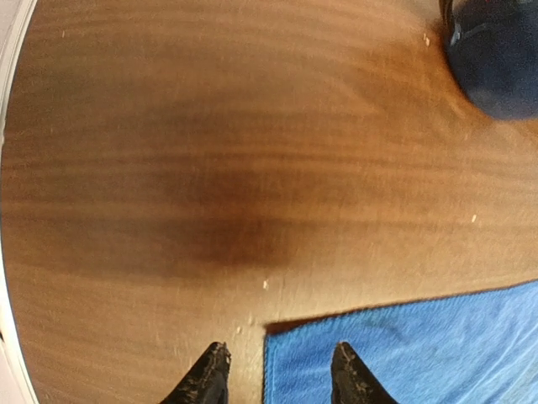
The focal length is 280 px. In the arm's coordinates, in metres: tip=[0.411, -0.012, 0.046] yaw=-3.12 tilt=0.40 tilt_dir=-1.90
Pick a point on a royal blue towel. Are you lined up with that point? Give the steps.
Royal blue towel: at (462, 348)
Going straight down, the gripper lands at: (267, 316)
Error right in the image ≈ 0.136 m
Error up in the image ≈ -0.046 m
Image right, in the arm's axes = (cos(yaw), sin(yaw)) = (cos(-3.12), sin(-3.12)) = (-1.000, -0.022)
Image up, in the arm's axes = (-sin(yaw), cos(yaw)) = (0.022, -1.000)
Move = error right · image right + error up · image up = 0.136 · (-1.000, -0.022) + (-0.046) · (0.022, -1.000) = (-0.137, 0.043) m
Goal = tip + move = (0.411, -0.012) + (-0.137, 0.043) = (0.274, 0.031) m
Distance to move = √((-0.137)² + 0.043²) = 0.144 m
Lined up (within 0.02 m)? 0.144 ≥ 0.02, so no
